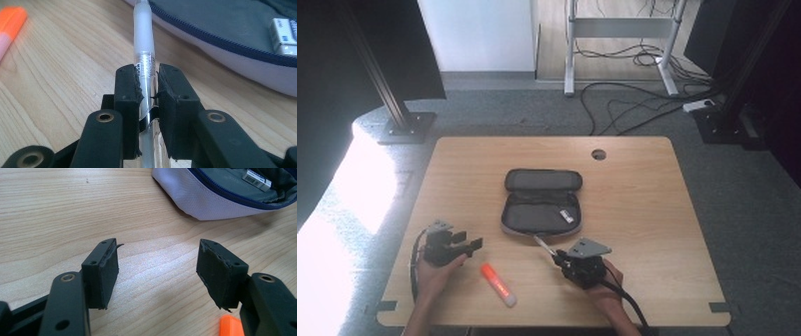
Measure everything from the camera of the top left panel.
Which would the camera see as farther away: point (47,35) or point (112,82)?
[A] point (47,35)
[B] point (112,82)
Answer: [A]
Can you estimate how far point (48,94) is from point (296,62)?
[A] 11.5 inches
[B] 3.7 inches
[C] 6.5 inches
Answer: [C]
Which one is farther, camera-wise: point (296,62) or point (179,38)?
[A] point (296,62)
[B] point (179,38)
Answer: [B]
